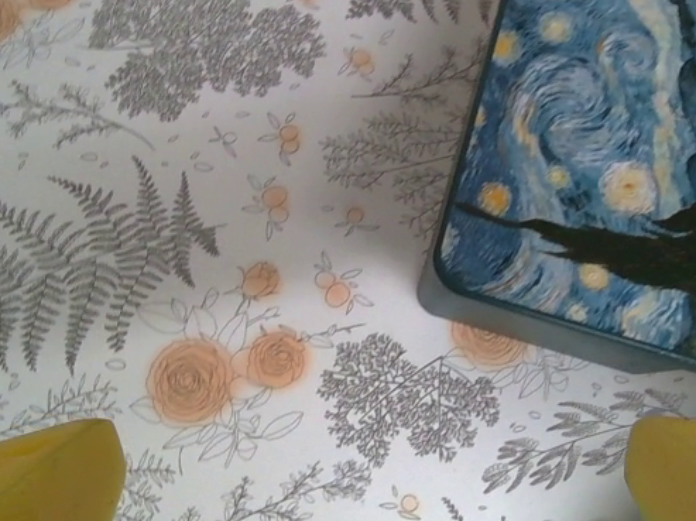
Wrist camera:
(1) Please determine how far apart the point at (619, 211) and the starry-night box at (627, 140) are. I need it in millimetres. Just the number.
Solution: 31
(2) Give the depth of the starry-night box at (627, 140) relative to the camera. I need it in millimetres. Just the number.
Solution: 214
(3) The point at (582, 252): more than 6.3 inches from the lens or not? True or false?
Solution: True
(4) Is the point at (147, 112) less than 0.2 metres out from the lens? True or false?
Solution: False
